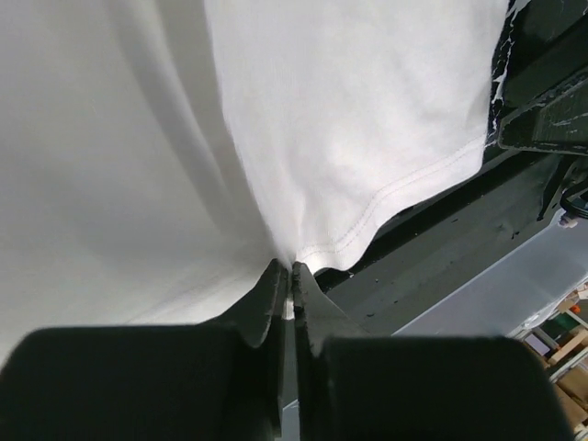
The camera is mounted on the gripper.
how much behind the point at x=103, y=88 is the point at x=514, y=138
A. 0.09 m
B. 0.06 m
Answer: B. 0.06 m
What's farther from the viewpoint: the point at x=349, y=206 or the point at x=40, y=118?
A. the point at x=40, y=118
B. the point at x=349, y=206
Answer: B. the point at x=349, y=206
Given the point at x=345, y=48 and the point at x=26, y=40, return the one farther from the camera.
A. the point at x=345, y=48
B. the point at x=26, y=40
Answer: A. the point at x=345, y=48
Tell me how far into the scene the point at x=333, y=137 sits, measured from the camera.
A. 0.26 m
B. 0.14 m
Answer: B. 0.14 m
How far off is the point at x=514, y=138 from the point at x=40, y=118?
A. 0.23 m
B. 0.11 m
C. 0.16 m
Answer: C. 0.16 m
